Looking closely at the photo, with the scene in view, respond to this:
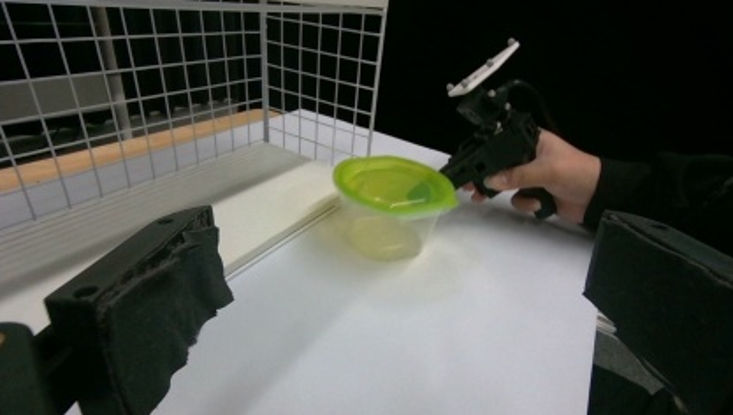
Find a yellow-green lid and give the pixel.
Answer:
(391, 185)

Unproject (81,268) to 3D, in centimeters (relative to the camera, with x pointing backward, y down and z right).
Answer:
(-26.3, 4.2, -19.8)

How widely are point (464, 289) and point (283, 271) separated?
0.15m

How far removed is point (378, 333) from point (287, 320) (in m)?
0.06

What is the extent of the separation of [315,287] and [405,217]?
0.09 metres

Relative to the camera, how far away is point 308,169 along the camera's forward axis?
0.44 meters

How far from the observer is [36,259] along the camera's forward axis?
266 mm

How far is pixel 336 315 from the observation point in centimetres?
27.3

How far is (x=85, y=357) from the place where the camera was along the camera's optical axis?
0.189ft

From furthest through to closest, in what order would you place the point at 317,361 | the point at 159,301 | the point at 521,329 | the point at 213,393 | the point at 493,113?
the point at 493,113 → the point at 521,329 → the point at 317,361 → the point at 213,393 → the point at 159,301

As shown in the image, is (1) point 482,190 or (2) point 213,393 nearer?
(2) point 213,393

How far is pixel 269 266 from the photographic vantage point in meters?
0.31

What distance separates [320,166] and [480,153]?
18.7 cm

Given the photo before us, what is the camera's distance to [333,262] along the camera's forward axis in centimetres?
32.4

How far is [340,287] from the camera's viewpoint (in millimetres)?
298

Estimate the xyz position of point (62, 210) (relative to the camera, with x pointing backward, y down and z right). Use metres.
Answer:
(-0.320, 0.002, -0.256)

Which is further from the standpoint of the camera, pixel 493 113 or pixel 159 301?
pixel 493 113

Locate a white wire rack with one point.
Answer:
(173, 88)

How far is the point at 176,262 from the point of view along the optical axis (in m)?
0.07
